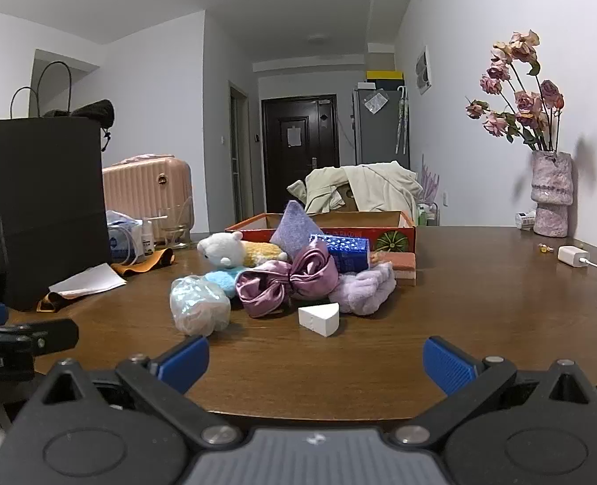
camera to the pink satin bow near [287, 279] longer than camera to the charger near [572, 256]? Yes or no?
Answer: No.
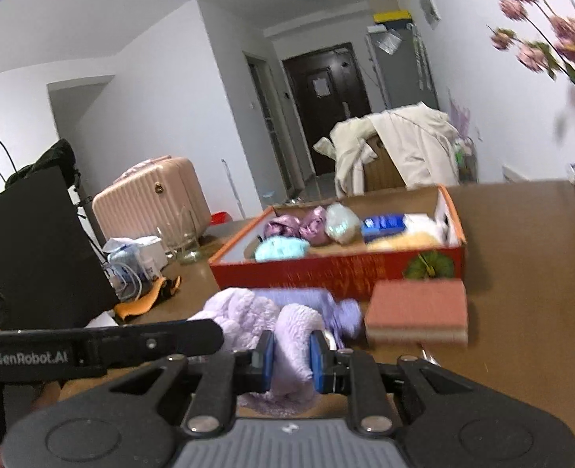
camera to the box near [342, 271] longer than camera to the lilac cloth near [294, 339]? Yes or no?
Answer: Yes.
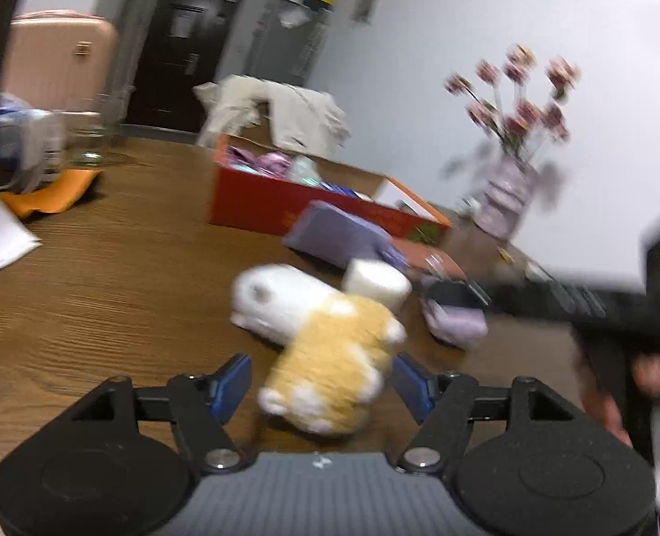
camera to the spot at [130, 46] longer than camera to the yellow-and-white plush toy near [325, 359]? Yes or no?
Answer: Yes.
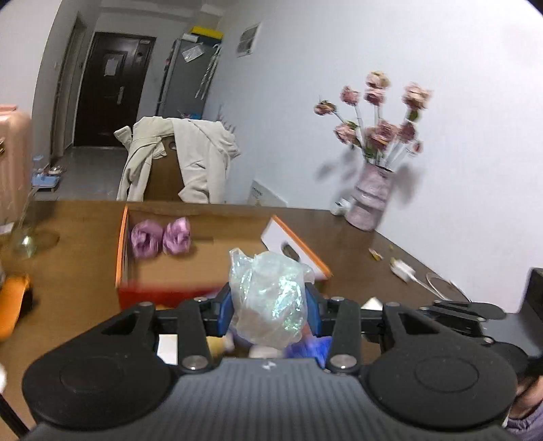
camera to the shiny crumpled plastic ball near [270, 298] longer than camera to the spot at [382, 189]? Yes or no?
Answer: No.
